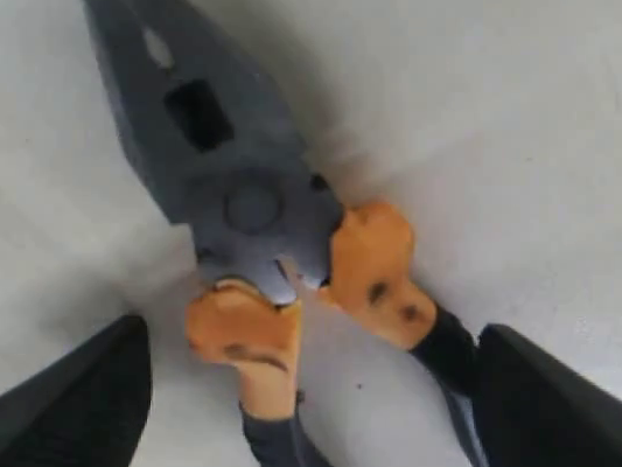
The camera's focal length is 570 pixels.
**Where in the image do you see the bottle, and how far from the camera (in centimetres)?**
I can't see the bottle here.

**Give the depth of point <118, 37> relative to the camera. I need it in centimetres. Answer in a sentence.**
That's 8.2 centimetres.

**Give the pixel coordinates of the pliers.**
<250, 207>

